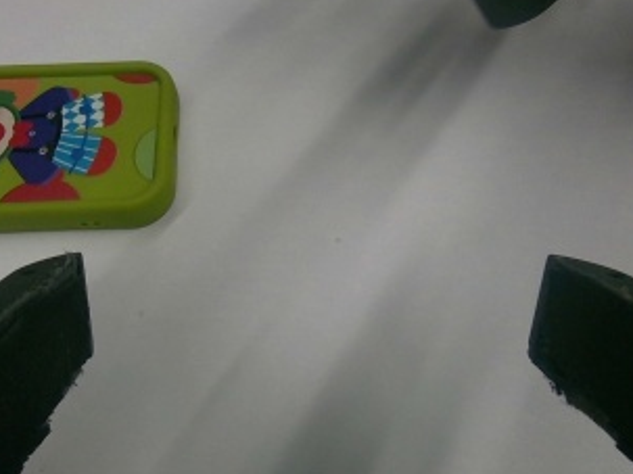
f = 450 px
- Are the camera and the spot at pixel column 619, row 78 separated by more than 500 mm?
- no
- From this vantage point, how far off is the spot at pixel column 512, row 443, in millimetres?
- 137 mm
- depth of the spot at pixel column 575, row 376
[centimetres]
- 8.4 cm
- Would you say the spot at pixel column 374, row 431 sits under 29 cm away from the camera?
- yes
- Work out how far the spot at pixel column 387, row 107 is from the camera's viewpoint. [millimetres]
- 202 mm
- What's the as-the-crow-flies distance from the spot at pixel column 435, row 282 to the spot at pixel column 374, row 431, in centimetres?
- 5.4 cm
